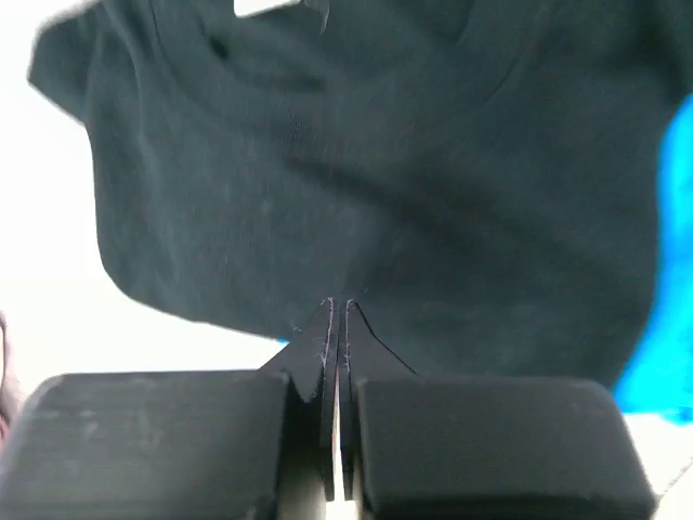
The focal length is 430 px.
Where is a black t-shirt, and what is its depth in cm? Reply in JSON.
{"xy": [439, 163], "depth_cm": 15.5}
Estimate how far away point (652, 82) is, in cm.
13.9
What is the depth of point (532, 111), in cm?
14.5
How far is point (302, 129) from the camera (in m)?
0.17
